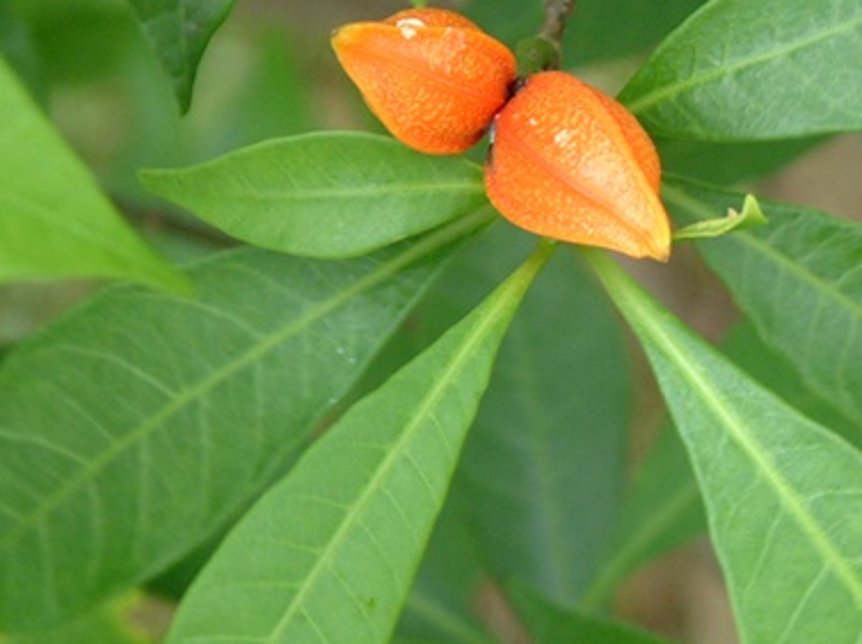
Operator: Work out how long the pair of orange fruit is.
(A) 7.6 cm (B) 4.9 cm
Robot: (B) 4.9 cm
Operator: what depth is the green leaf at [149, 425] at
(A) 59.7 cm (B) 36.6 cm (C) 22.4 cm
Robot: (B) 36.6 cm
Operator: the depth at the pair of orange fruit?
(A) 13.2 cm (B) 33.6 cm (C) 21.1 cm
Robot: (B) 33.6 cm
